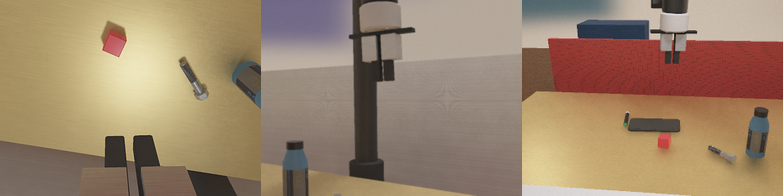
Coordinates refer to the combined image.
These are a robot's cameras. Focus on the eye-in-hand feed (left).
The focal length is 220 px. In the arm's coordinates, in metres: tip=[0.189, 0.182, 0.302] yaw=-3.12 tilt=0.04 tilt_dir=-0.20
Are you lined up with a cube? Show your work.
Cube: at (114, 43)
Going straight down, the gripper lands at: (122, 45)
Gap right in the picture ≈ -0.012 m
Gap up in the picture ≈ 0.011 m
Picture right, in the arm's axes = (cos(yaw), sin(yaw)) = (cos(-3.12), sin(-3.12)) = (-1.000, -0.022)
Picture up, in the arm's axes = (-sin(yaw), cos(yaw)) = (0.022, -1.000)
Move = gap right × picture right + gap up × picture up = -0.012 × (-1.000, -0.022) + 0.011 × (0.022, -1.000) = (0.012, -0.011) m
Goal = tip + move = (0.189, 0.182) + (0.012, -0.011) = (0.201, 0.171) m
Distance to move = √(0.012² + (-0.011)²) = 0.016 m
Lined up (within 0.02 m)? 0.016 < 0.02, so yes
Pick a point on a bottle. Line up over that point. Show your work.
Bottle: at (260, 87)
Going straight down, the gripper lands at: (122, 45)
Gap right in the picture ≈ 0.178 m
Gap up in the picture ≈ -0.039 m
Picture right, in the arm's axes = (cos(yaw), sin(yaw)) = (cos(-3.12), sin(-3.12)) = (-1.000, -0.022)
Picture up, in the arm's axes = (-sin(yaw), cos(yaw)) = (0.022, -1.000)
Move = gap right × picture right + gap up × picture up = 0.178 × (-1.000, -0.022) + (-0.039) × (0.022, -1.000) = (-0.179, 0.035) m
Goal = tip + move = (0.189, 0.182) + (-0.179, 0.035) = (0.010, 0.217) m
Distance to move = √((-0.179)² + 0.035²) = 0.182 m
Lined up already (within 0.02 m)? 0.182 ≥ 0.02, so no
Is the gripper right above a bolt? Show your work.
Bolt: at (194, 82)
Going straight down, the gripper lands at: (122, 45)
Gap right in the picture ≈ 0.111 m
Gap up in the picture ≈ -0.056 m
Picture right, in the arm's axes = (cos(yaw), sin(yaw)) = (cos(-3.12), sin(-3.12)) = (-1.000, -0.022)
Picture up, in the arm's axes = (-sin(yaw), cos(yaw)) = (0.022, -1.000)
Move = gap right × picture right + gap up × picture up = 0.111 × (-1.000, -0.022) + (-0.056) × (0.022, -1.000) = (-0.112, 0.054) m
Goal = tip + move = (0.189, 0.182) + (-0.112, 0.054) = (0.077, 0.236) m
Distance to move = √((-0.112)² + 0.054²) = 0.124 m
Lined up (within 0.02 m)? 0.124 ≥ 0.02, so no
